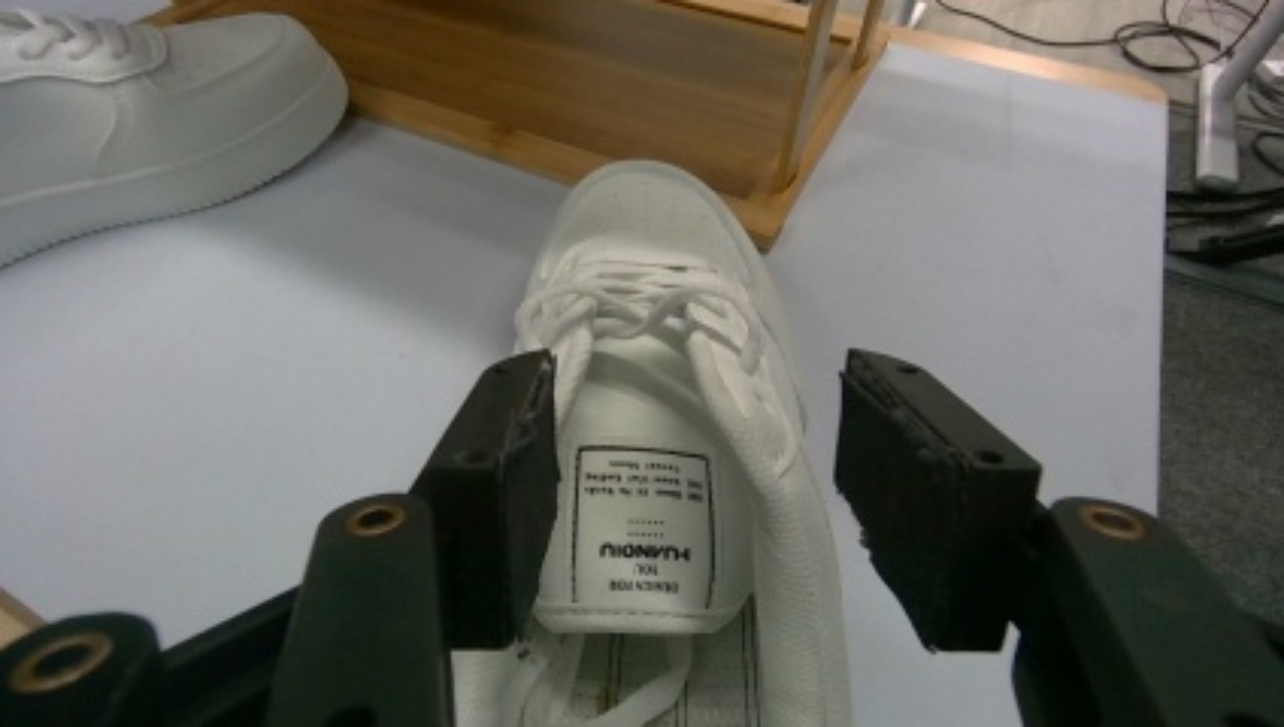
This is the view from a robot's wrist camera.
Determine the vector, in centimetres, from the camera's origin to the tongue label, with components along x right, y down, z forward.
(0.1, 3.2, 16.8)
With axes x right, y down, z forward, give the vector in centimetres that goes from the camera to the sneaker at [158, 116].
(-22.7, -11.6, 30.8)
